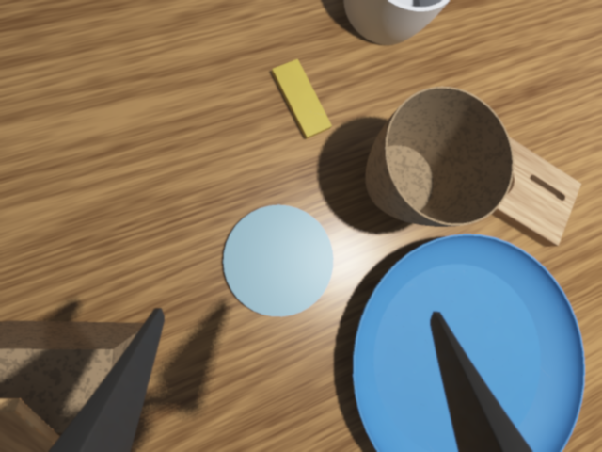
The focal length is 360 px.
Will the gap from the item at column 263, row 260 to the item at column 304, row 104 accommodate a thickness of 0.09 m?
No

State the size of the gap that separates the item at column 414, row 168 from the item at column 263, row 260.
About 0.05 m

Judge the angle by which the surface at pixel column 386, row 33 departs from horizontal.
About 82°

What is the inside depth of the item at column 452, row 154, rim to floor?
About 0.08 m

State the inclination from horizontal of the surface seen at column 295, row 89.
About 0°

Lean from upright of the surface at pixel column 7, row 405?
About 55°

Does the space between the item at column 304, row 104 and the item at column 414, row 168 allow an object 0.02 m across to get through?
Yes

